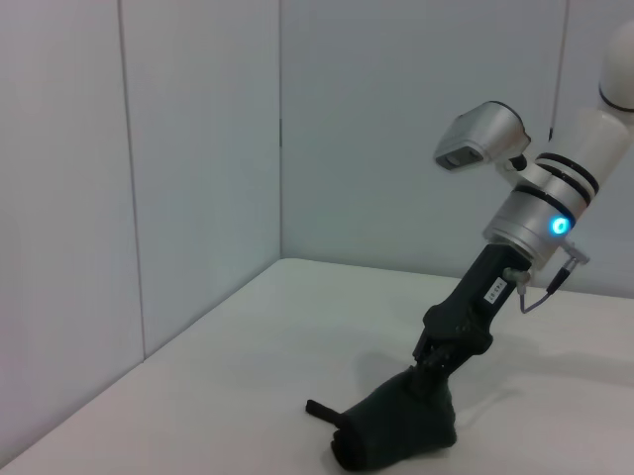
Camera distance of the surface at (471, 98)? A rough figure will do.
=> ~849 mm
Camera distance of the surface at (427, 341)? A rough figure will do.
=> ~525 mm
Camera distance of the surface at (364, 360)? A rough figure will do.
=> ~666 mm
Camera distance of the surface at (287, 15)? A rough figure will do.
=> ~897 mm
